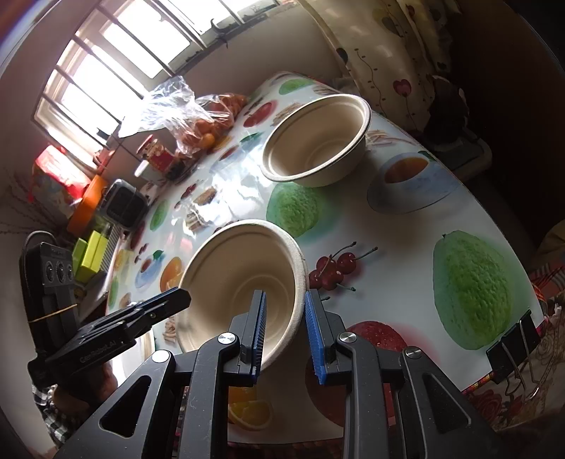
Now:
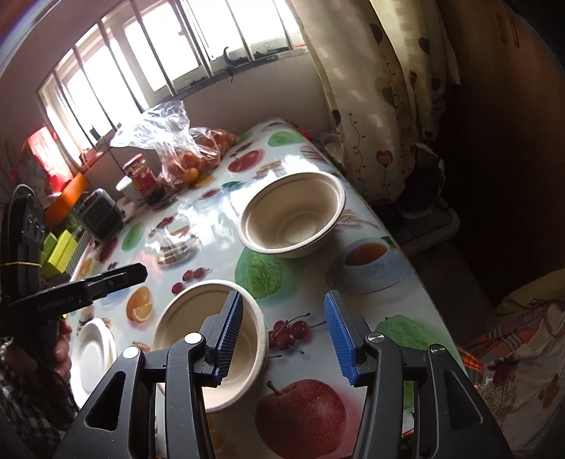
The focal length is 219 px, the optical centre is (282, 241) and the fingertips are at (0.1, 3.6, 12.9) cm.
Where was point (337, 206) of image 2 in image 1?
[363, 121]
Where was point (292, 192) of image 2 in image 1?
[313, 124]
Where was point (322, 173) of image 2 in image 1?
[339, 95]
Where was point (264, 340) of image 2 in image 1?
[304, 287]
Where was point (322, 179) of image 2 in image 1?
[341, 101]
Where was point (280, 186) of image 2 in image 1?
[299, 118]
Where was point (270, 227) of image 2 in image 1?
[296, 161]
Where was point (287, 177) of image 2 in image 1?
[303, 108]
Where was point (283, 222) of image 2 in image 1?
[309, 156]
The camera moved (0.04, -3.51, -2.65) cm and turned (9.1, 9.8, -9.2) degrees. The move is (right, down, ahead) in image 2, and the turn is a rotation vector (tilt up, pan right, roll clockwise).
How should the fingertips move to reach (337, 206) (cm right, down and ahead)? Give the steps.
Same point in image 1: (363, 121)
Lens distortion: too large to triangulate
Estimated depth ~ 22.4 cm
Right of the camera ~ 5.8 cm
Down from the camera ~ -3.7 cm
Offset = (right, down, depth) - fingertips = (5.8, -3.7, 22.4) - (0.1, 3.6, 12.9) = (5.7, -7.3, 9.5) cm
Between the fingers? no
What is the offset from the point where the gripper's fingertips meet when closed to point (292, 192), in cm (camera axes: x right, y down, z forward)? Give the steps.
Same point in image 1: (313, 124)
Lens distortion: too large to triangulate
Estimated depth ~ 29.0 cm
Right of the camera = (x - centre x) * depth / focal length = (292 - 282) * 29.0 / 219 = 1.3 cm
Down from the camera = (y - centre y) * depth / focal length = (192 - 241) * 29.0 / 219 = -6.5 cm
Offset = (right, down, depth) - fingertips = (1.3, -6.5, 29.0) - (0.1, 3.6, 12.9) = (1.2, -10.1, 16.1) cm
Between the fingers? no
